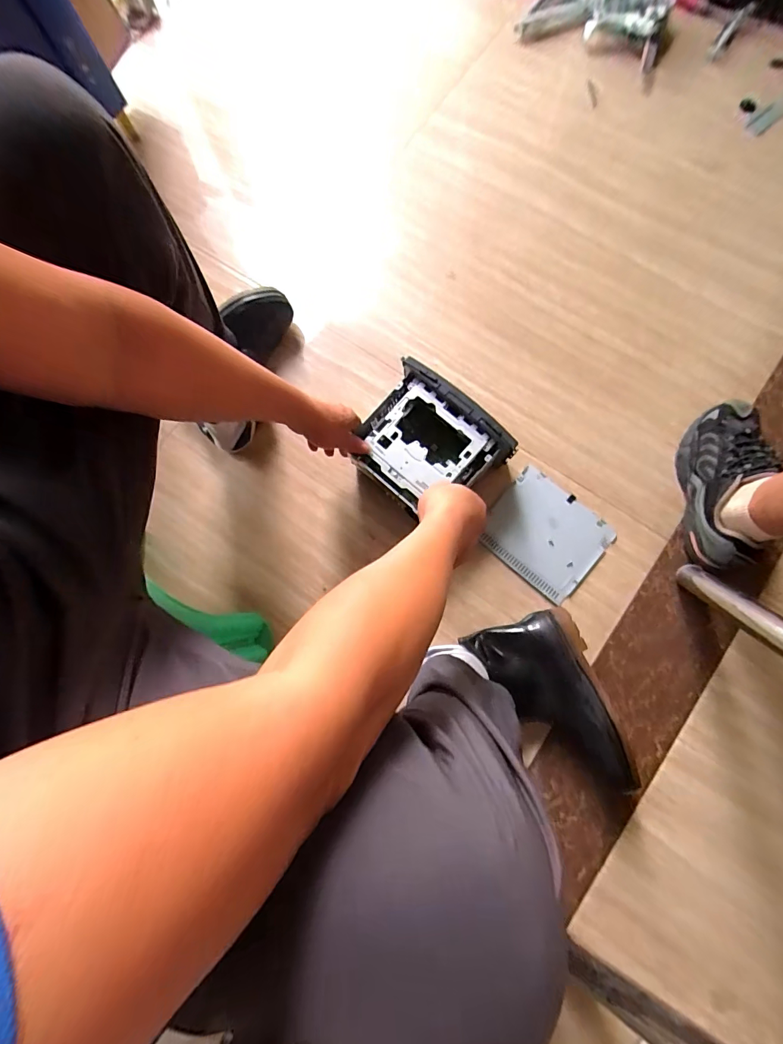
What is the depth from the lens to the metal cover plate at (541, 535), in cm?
68.9
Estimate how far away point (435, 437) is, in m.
0.602
